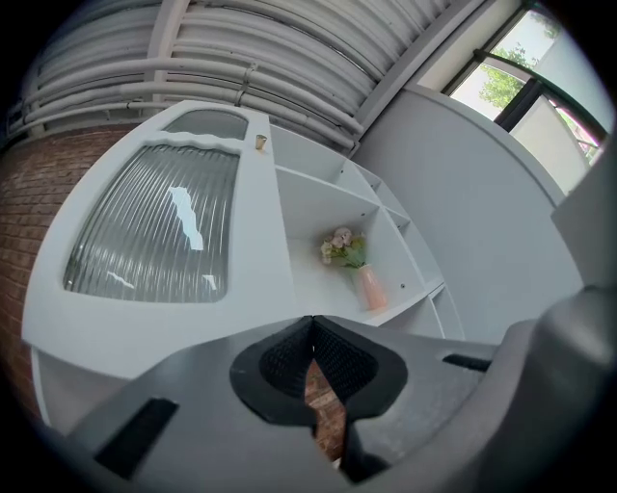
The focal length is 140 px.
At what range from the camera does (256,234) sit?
0.15 meters

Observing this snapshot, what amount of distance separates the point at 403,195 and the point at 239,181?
1.15 m

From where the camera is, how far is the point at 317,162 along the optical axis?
609 millimetres

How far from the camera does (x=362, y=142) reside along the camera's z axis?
1.32 meters

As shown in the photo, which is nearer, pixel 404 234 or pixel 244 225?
pixel 244 225

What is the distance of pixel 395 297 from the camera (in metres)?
0.40

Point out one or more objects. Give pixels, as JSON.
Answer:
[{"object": "door", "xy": [163, 241]}]

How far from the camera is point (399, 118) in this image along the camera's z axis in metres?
0.94

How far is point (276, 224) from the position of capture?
0.520 feet

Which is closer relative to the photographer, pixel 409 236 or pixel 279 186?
pixel 279 186

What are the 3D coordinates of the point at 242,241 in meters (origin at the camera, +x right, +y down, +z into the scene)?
(-0.069, -0.002, 0.139)

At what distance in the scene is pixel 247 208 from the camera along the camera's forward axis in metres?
0.15

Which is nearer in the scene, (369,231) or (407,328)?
(407,328)

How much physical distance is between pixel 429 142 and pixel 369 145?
0.60 m

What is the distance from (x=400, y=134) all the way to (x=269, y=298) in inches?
59.46

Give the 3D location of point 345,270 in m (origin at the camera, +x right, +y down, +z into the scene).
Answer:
(0.134, 0.104, 0.549)

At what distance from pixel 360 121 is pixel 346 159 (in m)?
1.08

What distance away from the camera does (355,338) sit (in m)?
0.07
